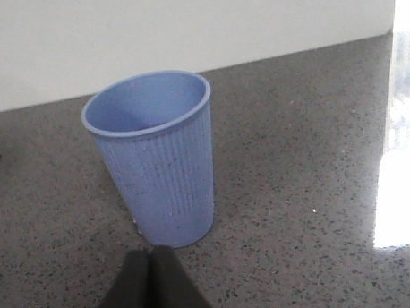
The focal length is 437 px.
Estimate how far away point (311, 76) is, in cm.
46.8
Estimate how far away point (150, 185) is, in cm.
26.5
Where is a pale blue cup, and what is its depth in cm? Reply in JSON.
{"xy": [155, 157], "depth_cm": 25.1}
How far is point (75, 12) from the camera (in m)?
0.509
